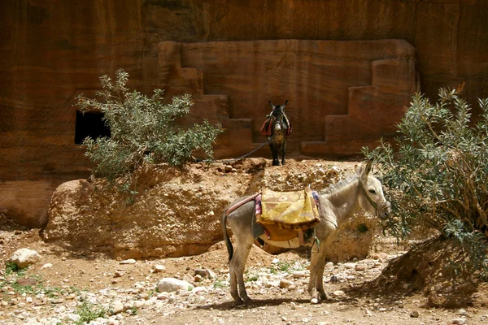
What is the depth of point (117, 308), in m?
9.883
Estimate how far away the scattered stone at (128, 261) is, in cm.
1352.3
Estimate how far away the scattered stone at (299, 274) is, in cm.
1089.1
